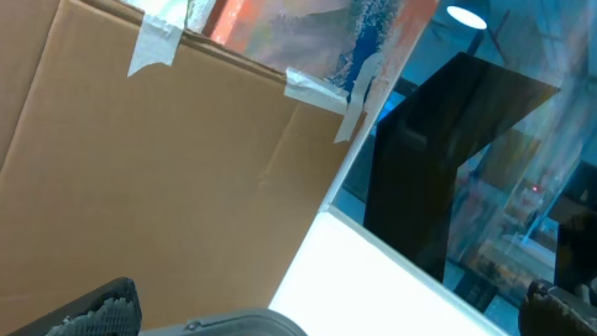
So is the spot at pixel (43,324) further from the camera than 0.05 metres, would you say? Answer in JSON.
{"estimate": true}
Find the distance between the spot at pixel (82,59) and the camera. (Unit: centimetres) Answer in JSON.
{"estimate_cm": 43.2}
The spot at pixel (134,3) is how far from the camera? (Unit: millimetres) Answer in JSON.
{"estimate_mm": 442}
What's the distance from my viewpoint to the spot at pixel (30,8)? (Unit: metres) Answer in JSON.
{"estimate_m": 0.383}
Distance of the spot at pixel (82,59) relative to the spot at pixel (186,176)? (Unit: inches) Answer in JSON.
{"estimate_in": 8.6}
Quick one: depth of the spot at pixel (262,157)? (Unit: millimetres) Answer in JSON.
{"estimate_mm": 696}
